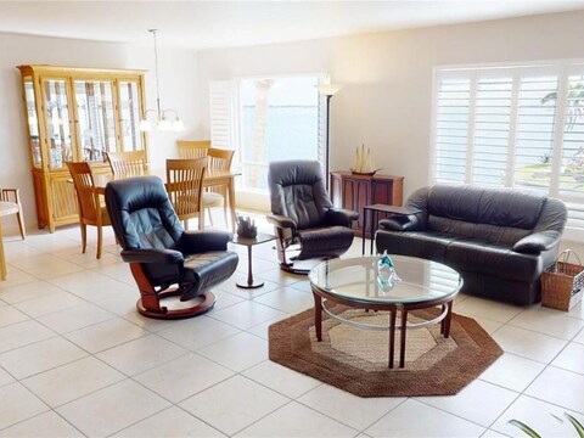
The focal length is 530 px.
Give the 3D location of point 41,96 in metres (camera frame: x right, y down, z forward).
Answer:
(-2.99, -1.47, 6.44)

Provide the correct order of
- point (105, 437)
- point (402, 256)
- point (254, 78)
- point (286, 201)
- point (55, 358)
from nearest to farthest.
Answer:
1. point (105, 437)
2. point (55, 358)
3. point (402, 256)
4. point (286, 201)
5. point (254, 78)

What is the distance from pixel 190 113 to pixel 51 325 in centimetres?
507

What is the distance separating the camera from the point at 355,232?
21.4 ft

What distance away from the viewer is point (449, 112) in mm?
5729

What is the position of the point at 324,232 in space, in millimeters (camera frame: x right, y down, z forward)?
(299, 129, 4875)

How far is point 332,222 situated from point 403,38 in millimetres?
2325

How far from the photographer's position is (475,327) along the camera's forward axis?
3765 mm

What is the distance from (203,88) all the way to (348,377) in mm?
6296

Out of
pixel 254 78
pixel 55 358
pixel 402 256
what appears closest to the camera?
pixel 55 358

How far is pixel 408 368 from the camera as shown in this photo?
127 inches

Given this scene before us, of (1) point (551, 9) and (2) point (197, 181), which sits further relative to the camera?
(2) point (197, 181)

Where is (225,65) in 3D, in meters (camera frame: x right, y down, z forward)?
(-0.99, -2.31, 7.98)

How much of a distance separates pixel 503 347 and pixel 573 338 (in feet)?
1.82

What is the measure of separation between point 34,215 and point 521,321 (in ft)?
19.4

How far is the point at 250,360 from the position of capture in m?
3.35

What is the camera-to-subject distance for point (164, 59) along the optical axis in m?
7.96

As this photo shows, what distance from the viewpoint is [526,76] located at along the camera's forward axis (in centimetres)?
511

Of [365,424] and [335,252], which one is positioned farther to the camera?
[335,252]

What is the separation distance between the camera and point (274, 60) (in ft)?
24.1

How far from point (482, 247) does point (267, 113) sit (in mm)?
4443

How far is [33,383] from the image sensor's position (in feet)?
10.2
